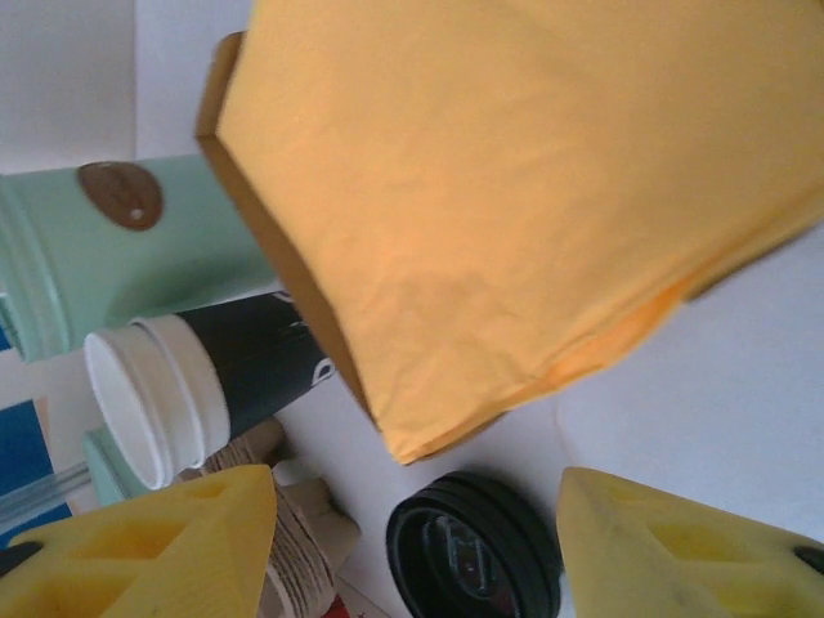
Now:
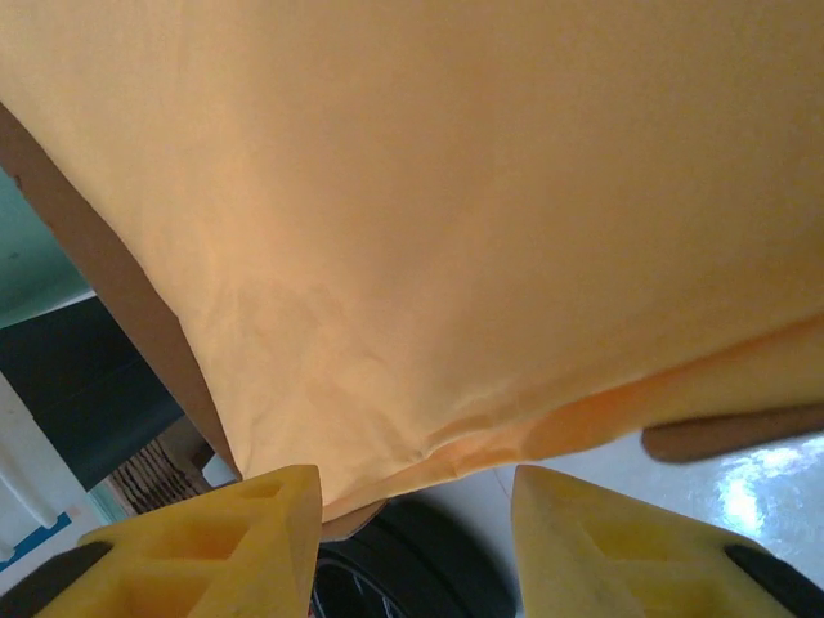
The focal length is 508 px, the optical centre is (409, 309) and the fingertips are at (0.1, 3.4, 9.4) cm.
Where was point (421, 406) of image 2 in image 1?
[540, 340]
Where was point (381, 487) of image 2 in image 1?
[501, 404]
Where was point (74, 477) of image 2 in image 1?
[229, 425]
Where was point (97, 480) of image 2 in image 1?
[246, 429]
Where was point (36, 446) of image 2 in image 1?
[216, 392]
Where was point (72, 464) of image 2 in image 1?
[233, 414]
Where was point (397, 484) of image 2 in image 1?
[513, 400]
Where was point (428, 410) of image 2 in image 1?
[545, 341]
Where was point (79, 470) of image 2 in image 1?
[237, 420]
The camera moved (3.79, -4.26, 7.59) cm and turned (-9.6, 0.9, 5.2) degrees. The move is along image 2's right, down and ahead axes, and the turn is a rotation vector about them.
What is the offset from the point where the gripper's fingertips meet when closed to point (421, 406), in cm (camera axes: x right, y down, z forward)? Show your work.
Same point in image 1: (540, 340)
Lens distortion: small
Corrected for the turn = (540, 340) rotated by (9.6, -0.9, -5.2) degrees = (531, 243)
Shift in y = 243 - 406 = -163 px
Pixels from centre = 243 - 309 = -66 px
Depth = (focal length · move down - pixels from centre · move ahead) / shift = (508 · (-4.26) - (-66) · 7.59) / (-163) = (-2164.08 - (-500.94)) / (-163) = -1663.14 / (-163) = 10.2 cm
Right of the camera = (x - centre x) · depth / focal length = (421 - 409) · 10.2 / 508 = 0.2 cm
Down from the camera = (y - centre y) · depth / focal length = (406 - 309) · 10.2 / 508 = 1.9 cm
Offset = (right, down, depth) - fingertips = (0.2, 1.9, 10.2) - (0.1, 3.4, 9.4) = (0.1, -1.5, 0.8) cm
Would the fingertips close on that exact spot? maybe
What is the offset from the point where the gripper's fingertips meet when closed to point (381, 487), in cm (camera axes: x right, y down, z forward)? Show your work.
Same point in image 1: (501, 404)
Lens distortion: small
Corrected for the turn = (501, 404) rotated by (9.6, -0.9, -5.2) degrees = (496, 310)
Shift in y = 310 - 487 = -177 px
Pixels from centre = 310 - 309 = 1 px
Depth = (focal length · move down - pixels from centre · move ahead) / shift = (508 · (-4.26) - 1 · 7.59) / (-177) = (-2164.08 - 7.59) / (-177) = -2171.67 / (-177) = 12.3 cm
Right of the camera = (x - centre x) · depth / focal length = (381 - 409) · 12.3 / 508 = -0.7 cm
Down from the camera = (y - centre y) · depth / focal length = (487 - 309) · 12.3 / 508 = 4.3 cm
Offset = (right, down, depth) - fingertips = (-0.7, 4.3, 12.3) - (0.1, 3.4, 9.4) = (-0.8, 0.9, 2.9) cm
Would the fingertips close on that exact spot? no
